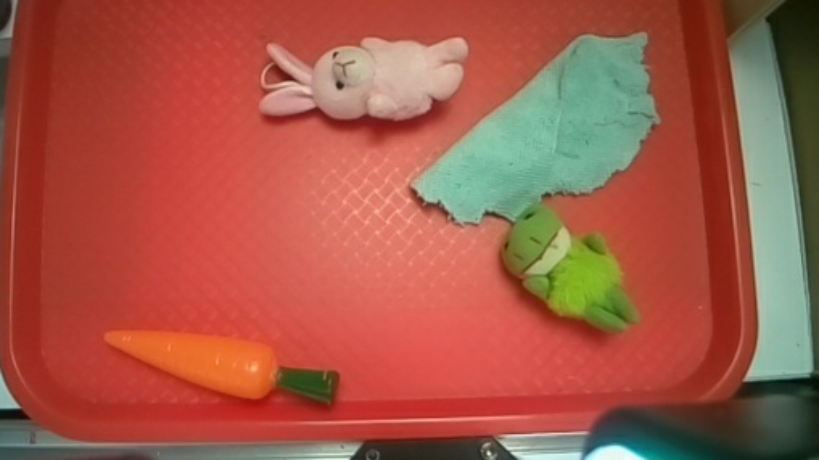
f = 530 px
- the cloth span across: 69 mm
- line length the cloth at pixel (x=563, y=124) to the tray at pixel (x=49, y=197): 293 mm
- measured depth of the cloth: 293 mm
